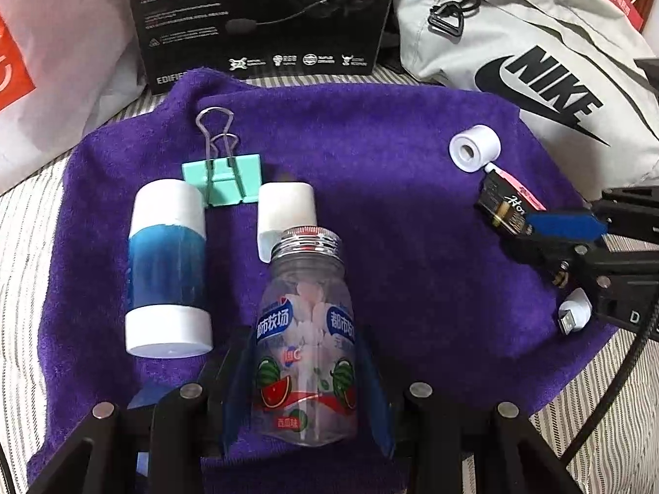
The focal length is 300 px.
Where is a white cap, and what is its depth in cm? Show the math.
Pixel: (285, 205)
Edges: (257, 222), (316, 222)
Size in pixels = 316 − 257 = 59 px
Actual size ≈ 2.6 cm
Depth = focal length × actual size ÷ size in pixels = 300 × 2.6 ÷ 59 = 13.2 cm
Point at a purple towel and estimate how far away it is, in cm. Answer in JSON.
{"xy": [465, 316], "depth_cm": 14.1}
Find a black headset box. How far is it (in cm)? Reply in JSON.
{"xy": [198, 15], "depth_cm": 16.3}
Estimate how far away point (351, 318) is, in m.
0.11
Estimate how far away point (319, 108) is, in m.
0.18
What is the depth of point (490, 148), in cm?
17.4
